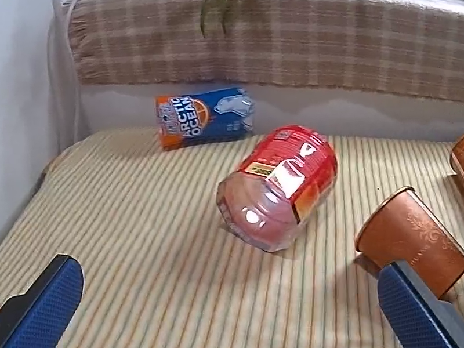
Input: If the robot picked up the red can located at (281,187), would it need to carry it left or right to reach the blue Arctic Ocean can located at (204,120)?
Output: left
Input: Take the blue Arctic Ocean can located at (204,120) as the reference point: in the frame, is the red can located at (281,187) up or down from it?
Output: down
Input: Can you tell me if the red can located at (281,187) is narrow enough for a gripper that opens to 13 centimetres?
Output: yes
